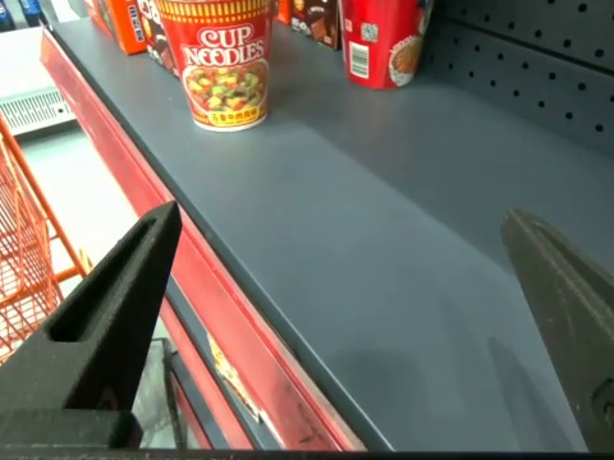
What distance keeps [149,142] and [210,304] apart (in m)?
0.157

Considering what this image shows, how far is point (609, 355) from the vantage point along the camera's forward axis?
79 mm

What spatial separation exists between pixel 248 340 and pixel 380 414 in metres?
0.085

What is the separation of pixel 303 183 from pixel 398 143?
94 millimetres

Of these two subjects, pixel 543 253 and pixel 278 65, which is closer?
pixel 543 253

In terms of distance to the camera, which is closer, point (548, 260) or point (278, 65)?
point (548, 260)

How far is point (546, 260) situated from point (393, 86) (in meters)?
0.356

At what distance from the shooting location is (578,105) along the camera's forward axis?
0.340 meters

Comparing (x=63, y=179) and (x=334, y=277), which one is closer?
(x=334, y=277)

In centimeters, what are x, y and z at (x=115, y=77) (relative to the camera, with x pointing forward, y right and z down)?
(44.1, -19.8, -15.9)

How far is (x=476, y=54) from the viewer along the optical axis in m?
0.397

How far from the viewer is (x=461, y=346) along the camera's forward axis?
223 millimetres

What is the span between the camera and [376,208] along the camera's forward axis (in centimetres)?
29.7

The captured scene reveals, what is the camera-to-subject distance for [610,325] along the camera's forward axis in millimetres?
81

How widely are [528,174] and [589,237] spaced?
2.68 inches

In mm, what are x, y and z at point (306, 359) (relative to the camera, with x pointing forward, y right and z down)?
(224, 0, 68)

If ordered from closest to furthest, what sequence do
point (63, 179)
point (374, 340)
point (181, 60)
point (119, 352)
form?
point (119, 352), point (374, 340), point (181, 60), point (63, 179)

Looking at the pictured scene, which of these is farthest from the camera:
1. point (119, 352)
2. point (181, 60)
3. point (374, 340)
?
point (181, 60)

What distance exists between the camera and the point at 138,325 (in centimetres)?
9.6

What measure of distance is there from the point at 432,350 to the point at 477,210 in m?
0.119

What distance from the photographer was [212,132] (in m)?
0.365

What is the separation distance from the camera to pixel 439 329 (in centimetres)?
23.1

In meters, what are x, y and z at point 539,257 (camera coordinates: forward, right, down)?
(0.103, 0.057, 0.007)
